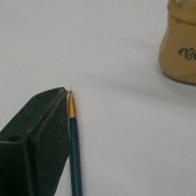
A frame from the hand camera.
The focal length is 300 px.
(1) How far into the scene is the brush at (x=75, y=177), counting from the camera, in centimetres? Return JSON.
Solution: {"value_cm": 19.3}
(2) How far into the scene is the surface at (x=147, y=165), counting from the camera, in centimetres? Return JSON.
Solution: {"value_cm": 19.8}
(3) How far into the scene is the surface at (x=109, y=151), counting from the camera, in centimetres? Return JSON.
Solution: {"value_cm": 21.2}
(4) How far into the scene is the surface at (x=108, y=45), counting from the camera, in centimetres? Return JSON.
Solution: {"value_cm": 33.8}
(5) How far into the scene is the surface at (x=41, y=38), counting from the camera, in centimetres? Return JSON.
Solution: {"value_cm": 36.7}
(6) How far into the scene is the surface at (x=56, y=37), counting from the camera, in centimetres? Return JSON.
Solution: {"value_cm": 36.6}
